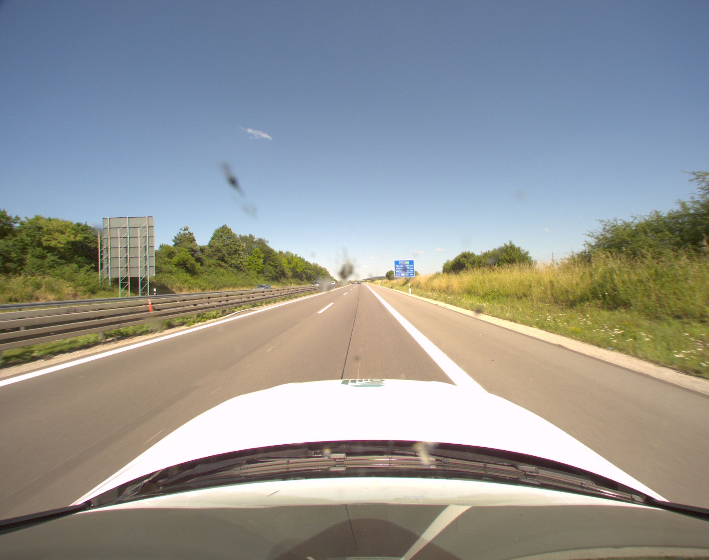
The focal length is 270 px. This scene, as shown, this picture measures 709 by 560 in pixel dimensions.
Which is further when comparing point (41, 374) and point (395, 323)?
point (395, 323)

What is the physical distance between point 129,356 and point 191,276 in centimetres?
4203

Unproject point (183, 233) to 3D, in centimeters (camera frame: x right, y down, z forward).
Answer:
(-3023, -762, 4548)

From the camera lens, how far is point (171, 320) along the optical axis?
9910mm

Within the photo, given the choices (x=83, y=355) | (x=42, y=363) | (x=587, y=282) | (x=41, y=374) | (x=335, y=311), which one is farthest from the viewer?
(x=335, y=311)

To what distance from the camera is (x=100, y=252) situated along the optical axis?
28.1 meters

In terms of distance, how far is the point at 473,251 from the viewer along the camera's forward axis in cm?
2741

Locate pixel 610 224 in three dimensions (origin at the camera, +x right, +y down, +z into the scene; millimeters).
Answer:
(11624, -2459, 12288)

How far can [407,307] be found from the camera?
14.1 meters

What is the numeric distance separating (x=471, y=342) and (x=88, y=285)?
32183 millimetres

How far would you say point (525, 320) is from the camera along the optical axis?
9.21 m

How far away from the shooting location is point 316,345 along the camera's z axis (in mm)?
6261

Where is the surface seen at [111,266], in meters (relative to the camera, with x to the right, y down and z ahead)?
(-24.89, -1.16, 26.58)

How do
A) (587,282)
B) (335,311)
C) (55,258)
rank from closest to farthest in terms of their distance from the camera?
(587,282) < (335,311) < (55,258)

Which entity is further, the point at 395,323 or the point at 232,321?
the point at 232,321

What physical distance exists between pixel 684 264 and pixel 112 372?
14.2m

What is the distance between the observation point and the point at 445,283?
24.5m

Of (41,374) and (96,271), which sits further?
(96,271)

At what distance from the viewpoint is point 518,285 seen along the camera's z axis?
44.0 feet

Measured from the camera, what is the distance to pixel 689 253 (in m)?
7.55

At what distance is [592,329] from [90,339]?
489 inches

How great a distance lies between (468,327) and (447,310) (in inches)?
175

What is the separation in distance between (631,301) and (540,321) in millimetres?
2396
